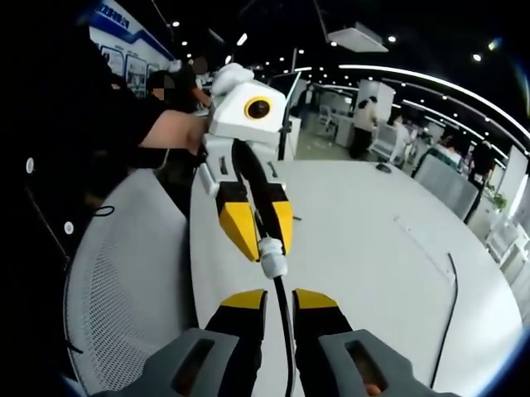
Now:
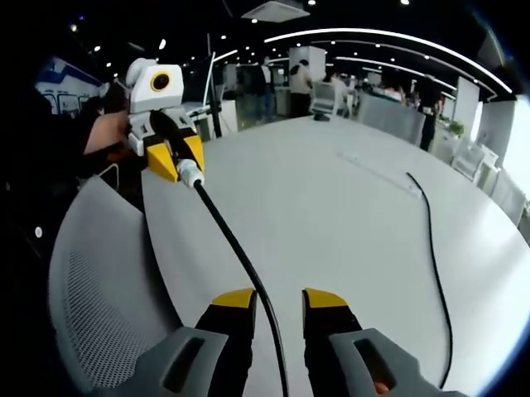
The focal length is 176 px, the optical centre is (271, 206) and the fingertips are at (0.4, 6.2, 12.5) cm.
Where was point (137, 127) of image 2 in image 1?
[215, 159]
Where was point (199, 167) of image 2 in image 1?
[284, 251]
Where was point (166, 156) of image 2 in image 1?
[247, 224]
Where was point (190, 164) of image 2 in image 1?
[276, 247]
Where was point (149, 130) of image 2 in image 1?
[230, 172]
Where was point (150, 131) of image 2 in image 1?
[231, 174]
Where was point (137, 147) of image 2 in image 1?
[209, 189]
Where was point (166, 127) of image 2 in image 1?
[252, 176]
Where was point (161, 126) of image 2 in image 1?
[245, 171]
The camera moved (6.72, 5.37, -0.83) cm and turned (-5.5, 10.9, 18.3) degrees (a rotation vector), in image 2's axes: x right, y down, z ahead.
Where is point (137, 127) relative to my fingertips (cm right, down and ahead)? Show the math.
In image 1: (215, 159)
Lens distortion: too large to triangulate
Estimated depth ≈ 14.6 cm
Right of the camera ≈ -15.6 cm
Down from the camera ≈ -9.2 cm
Offset = (right, down, depth) − fingertips = (-15.6, -9.2, 14.6) − (0.4, 6.2, 12.5) = (-16.0, -15.4, 2.1) cm
Would the fingertips close on that exact spot? no
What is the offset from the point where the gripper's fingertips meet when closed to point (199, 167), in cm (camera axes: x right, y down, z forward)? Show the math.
In image 1: (284, 251)
Lens distortion: too large to triangulate
Estimated depth ≈ 15.7 cm
Right of the camera ≈ -7.0 cm
Down from the camera ≈ -3.7 cm
Offset = (right, down, depth) − fingertips = (-7.0, -3.7, 15.7) − (0.4, 6.2, 12.5) = (-7.4, -9.9, 3.2) cm
Would the fingertips close on that exact spot? no
